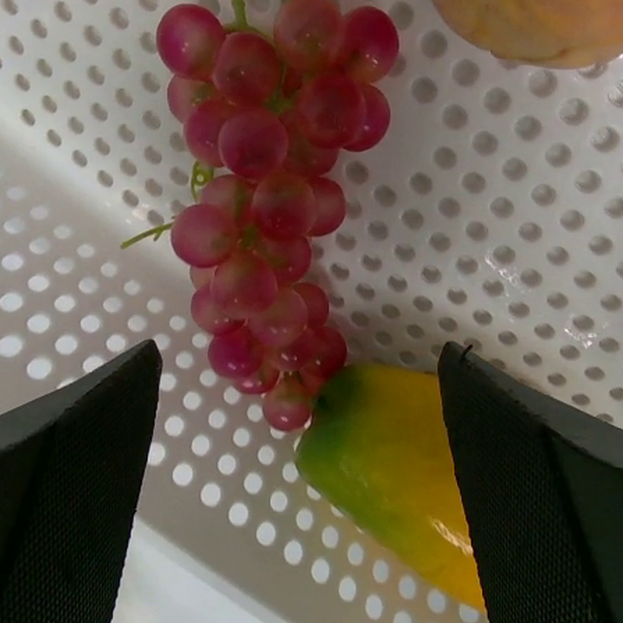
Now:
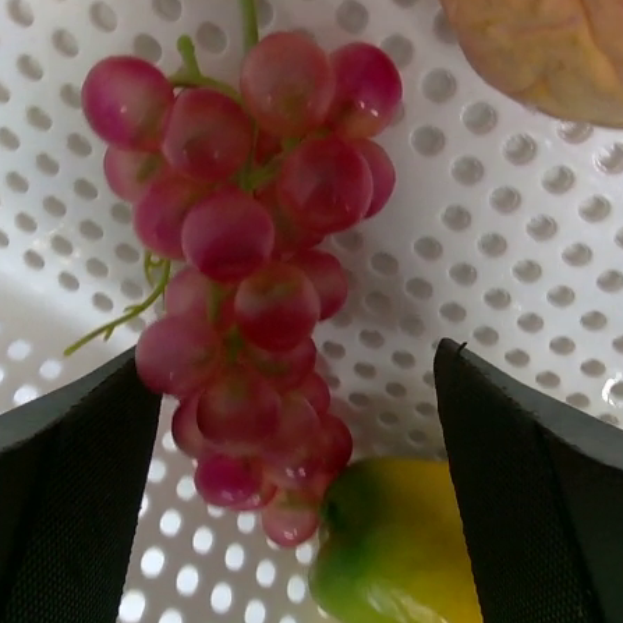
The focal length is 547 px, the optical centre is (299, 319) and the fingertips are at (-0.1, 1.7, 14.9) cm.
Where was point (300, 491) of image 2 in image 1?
[296, 383]
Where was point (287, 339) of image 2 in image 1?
[287, 231]
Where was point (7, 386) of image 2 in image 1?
[73, 276]
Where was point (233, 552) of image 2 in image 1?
[240, 432]
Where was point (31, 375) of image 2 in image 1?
[93, 271]
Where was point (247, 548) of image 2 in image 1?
[251, 432]
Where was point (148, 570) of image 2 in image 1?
[170, 431]
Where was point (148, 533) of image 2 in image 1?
[172, 402]
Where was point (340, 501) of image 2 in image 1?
[329, 395]
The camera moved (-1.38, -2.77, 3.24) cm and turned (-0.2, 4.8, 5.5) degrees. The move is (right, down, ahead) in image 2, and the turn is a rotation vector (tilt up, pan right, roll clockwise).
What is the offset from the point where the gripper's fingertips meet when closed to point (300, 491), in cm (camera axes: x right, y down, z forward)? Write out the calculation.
In image 1: (296, 383)
Lens distortion: small
With the camera's turn undone = (296, 383) rotated by (0.2, -4.8, -5.5) degrees = (256, 383)
Disparity in y = 383 - 491 = -108 px
Pixels from centre = 383 - 319 = 64 px
Depth = (focal length * move down - pixels from centre * move ahead) / disparity = (547 * (-2.77) - 64 * 3.24) / (-108) = (-1515.19 - 207.36) / (-108) = -1722.55 / (-108) = 15.9 cm
Right of the camera = (x - centre x) * depth / focal length = (300 - 299) * 15.9 / 547 = 0.0 cm
Down from the camera = (y - centre y) * depth / focal length = (491 - 319) * 15.9 / 547 = 5.0 cm
Offset = (right, down, depth) - fingertips = (0.0, 5.0, 15.9) - (-0.1, 1.7, 14.9) = (0.1, 3.3, 1.0) cm
Between the fingers? no
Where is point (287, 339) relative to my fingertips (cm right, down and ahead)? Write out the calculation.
In image 1: (287, 231)
Lens distortion: small
With the camera's turn undone = (287, 231) rotated by (0.2, -4.8, -5.5) degrees = (232, 232)
Disparity in y = 232 - 339 = -107 px
Pixels from centre = 232 - 319 = -87 px
Depth = (focal length * move down - pixels from centre * move ahead) / disparity = (547 * (-2.77) - (-87) * 3.24) / (-107) = (-1515.19 - (-281.88)) / (-107) = -1233.31 / (-107) = 11.5 cm
Right of the camera = (x - centre x) * depth / focal length = (287 - 299) * 11.5 / 547 = -0.3 cm
Down from the camera = (y - centre y) * depth / focal length = (339 - 319) * 11.5 / 547 = 0.4 cm
Offset = (right, down, depth) - fingertips = (-0.3, 0.4, 11.5) - (-0.1, 1.7, 14.9) = (-0.2, -1.3, -3.4) cm
Between the fingers? no
